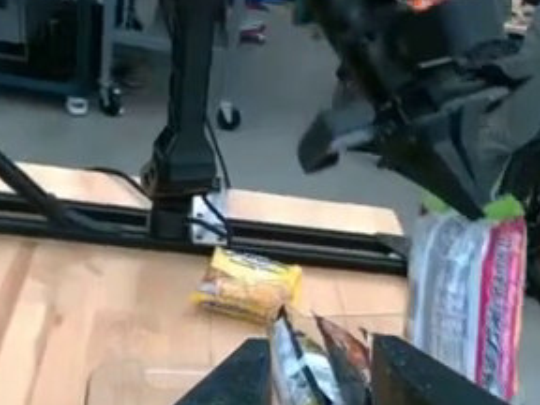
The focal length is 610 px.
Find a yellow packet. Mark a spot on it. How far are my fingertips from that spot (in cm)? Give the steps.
Where the fingertips would meet: at (317, 360), depth ≈ 10.9 cm
Yellow packet: at (250, 284), depth ≈ 78.9 cm
Ahead = object depth - fingertip depth = 78.9 - 10.9 = 68.0 cm
Right of the fingertips ≈ -2.2 cm
Down from the fingertips ≈ 1.6 cm
Straight-line distance = √(ahead² + right² + down²) = √(68.0² + (-2.2)² + 1.6²) = 68.1 cm
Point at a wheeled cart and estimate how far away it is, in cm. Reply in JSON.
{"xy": [126, 34], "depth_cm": 280.5}
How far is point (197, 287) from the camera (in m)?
0.813
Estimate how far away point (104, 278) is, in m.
0.793
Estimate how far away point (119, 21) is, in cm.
284.2
